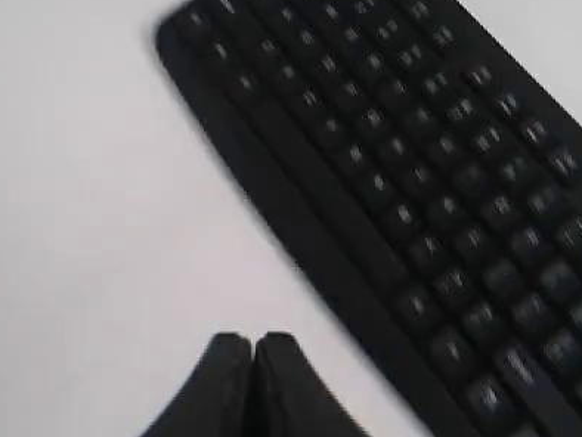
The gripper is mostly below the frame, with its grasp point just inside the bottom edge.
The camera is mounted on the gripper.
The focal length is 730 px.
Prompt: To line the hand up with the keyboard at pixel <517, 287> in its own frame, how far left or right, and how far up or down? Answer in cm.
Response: 12.1 cm to the right, 6.6 cm down

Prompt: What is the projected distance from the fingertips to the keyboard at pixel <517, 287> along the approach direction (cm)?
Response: 18.8 cm

